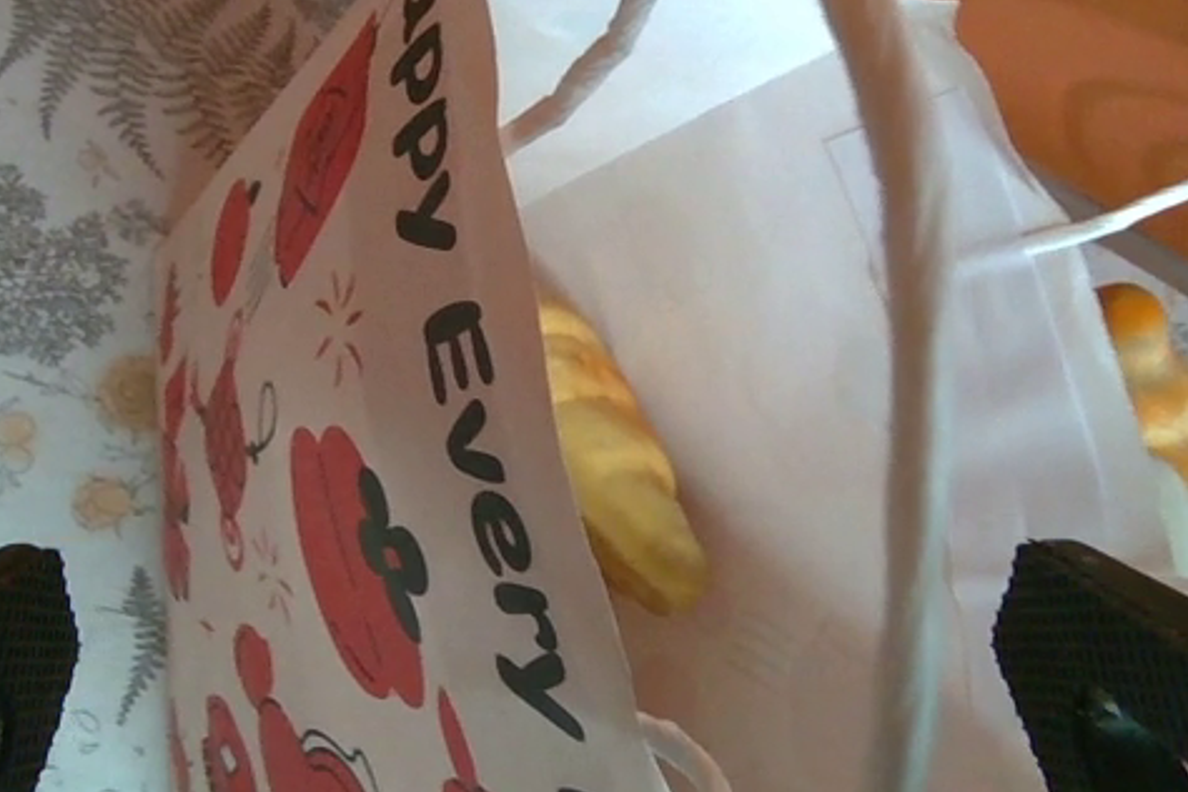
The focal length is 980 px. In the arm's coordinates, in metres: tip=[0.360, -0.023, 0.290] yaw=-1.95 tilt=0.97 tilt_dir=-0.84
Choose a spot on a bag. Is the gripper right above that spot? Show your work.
Bag: pixel (354, 482)
Where the gripper would land: (61, 618)
Error right in the image: about 0.015 m
Error up in the image: about 0.021 m
Image right, in the arm's axes = (cos(yaw), sin(yaw)) = (cos(-1.95), sin(-1.95)) = (-0.370, -0.929)
Image up, in the arm's axes = (-sin(yaw), cos(yaw)) = (0.929, -0.370)
Move = error right * image right + error up * image up = 0.015 * (-0.370, -0.929) + 0.021 * (0.929, -0.370) = (0.014, -0.022) m
Goal = tip + move = (0.360, -0.023) + (0.014, -0.022) = (0.374, -0.045) m
Distance to move = sqrt(0.014^2 + (-0.022)^2) = 0.026 m
Lined up (within 0.02 m)? 0.026 >= 0.02, so no
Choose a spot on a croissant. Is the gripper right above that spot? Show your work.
Croissant: pixel (617, 469)
Where the gripper would land: (61, 618)
Error right in the image: about 0.121 m
Error up in the image: about 0.041 m
Image right, in the arm's axes = (cos(yaw), sin(yaw)) = (cos(-1.95), sin(-1.95)) = (-0.370, -0.929)
Image up, in the arm's axes = (-sin(yaw), cos(yaw)) = (0.929, -0.370)
Move = error right * image right + error up * image up = 0.121 * (-0.370, -0.929) + 0.041 * (0.929, -0.370) = (-0.007, -0.128) m
Goal = tip + move = (0.360, -0.023) + (-0.007, -0.128) = (0.353, -0.151) m
Distance to move = sqrt((-0.007)^2 + (-0.128)^2) = 0.128 m
Lined up (within 0.02 m)? 0.128 >= 0.02, so no
